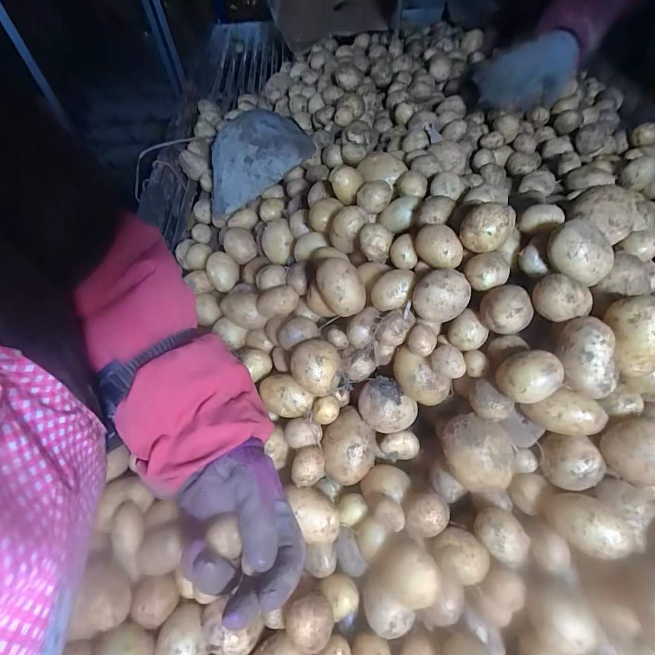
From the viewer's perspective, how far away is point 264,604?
243 mm

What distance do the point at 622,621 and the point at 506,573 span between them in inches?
3.07

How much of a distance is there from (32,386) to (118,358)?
13.7cm

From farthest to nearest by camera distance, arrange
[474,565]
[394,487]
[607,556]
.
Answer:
[394,487] > [474,565] > [607,556]

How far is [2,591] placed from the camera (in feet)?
0.447

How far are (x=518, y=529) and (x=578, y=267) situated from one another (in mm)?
210

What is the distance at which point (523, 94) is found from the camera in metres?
0.606

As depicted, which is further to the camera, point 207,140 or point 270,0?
point 270,0

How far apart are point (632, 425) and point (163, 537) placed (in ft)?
1.289

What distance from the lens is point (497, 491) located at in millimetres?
317

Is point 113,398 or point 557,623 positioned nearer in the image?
point 557,623

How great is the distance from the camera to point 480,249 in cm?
32.4

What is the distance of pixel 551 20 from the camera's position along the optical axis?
0.639m

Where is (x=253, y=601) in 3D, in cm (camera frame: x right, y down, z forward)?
(-4.8, 17.8, 24.6)

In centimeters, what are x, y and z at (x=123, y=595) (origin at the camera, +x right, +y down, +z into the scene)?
(-17.4, 22.8, 32.5)

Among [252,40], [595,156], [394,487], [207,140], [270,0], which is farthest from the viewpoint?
[252,40]

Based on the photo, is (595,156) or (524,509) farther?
(595,156)

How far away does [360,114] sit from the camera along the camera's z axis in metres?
0.624

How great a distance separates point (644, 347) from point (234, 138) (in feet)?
2.021

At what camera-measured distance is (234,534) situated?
11.08 inches

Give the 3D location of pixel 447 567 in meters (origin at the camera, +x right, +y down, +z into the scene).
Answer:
(0.095, 0.189, 0.294)

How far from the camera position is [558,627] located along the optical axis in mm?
256

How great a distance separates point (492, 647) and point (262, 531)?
0.214 meters
